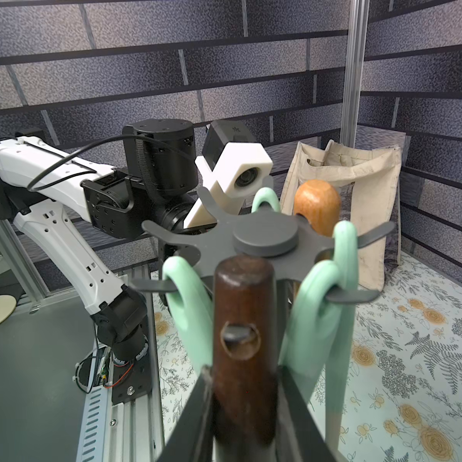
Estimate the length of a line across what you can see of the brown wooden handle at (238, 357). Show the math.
True size ~ 2.0 cm
Edge pixels: (213, 357), (277, 357)
Size in pixels = 277 - 213 = 64 px
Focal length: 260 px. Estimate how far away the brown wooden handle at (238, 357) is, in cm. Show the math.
Depth = focal length * true size / size in pixels = 260 * 2.0 / 64 = 8.1 cm
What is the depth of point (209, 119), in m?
0.71
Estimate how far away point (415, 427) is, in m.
0.40
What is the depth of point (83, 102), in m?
0.59
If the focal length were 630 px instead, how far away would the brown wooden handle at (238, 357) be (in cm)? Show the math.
Depth = focal length * true size / size in pixels = 630 * 2.0 / 64 = 19.7 cm
